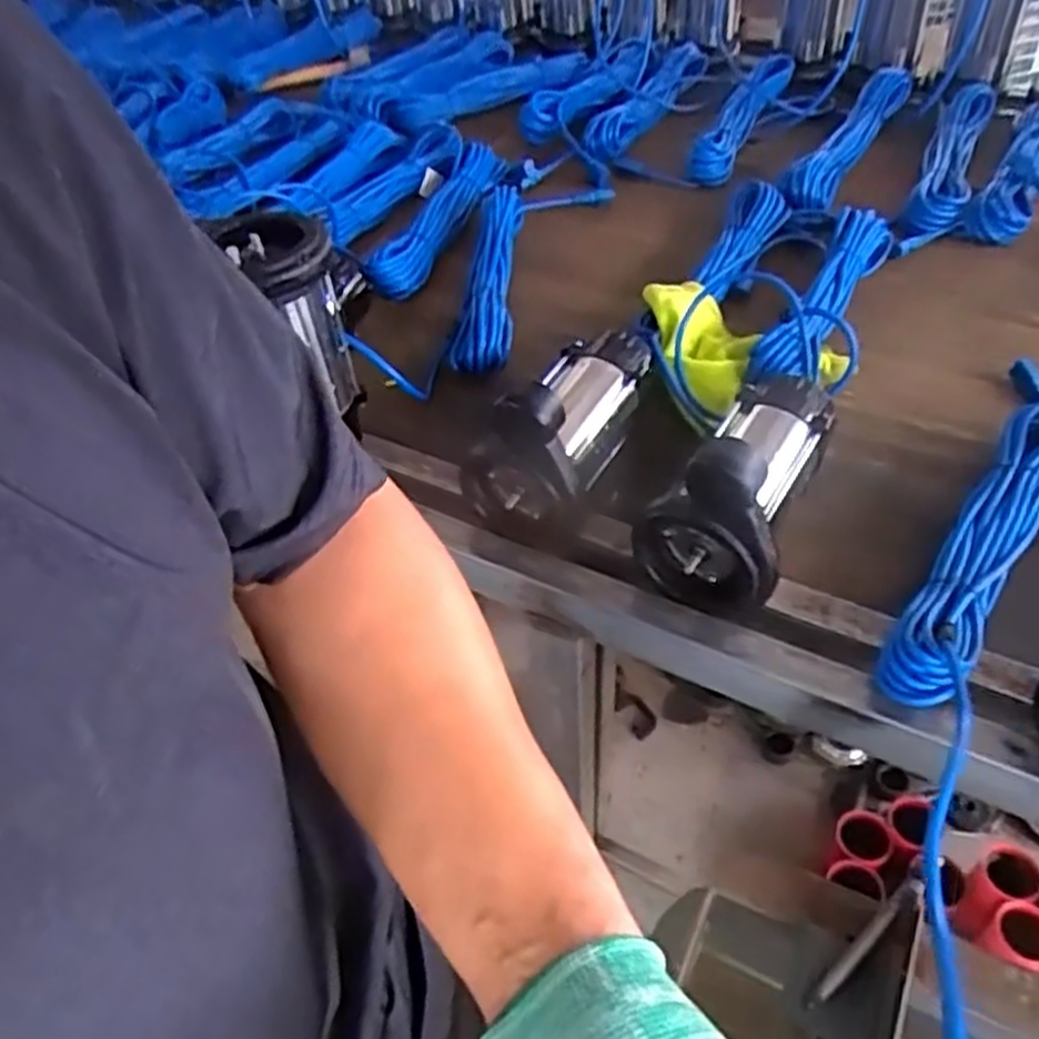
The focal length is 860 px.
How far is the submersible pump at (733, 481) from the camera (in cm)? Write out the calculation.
Opposite edges: (780, 376), (695, 608)
Real size ~ 21.5 cm
Size in pixels = sqrt((780 - 695)**2 + (608 - 376)**2) = 247 px
Distance from the camera = focal length * real size / size in pixels = 860 * 21.5 / 247 = 74.9 cm
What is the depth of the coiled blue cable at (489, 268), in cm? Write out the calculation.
Opposite edges: (513, 186), (470, 374)
Real size ~ 23.4 cm
Size in pixels = sqrt((513 - 470)**2 + (374 - 186)**2) = 193 px
Distance from the camera = focal length * real size / size in pixels = 860 * 23.4 / 193 = 104.3 cm
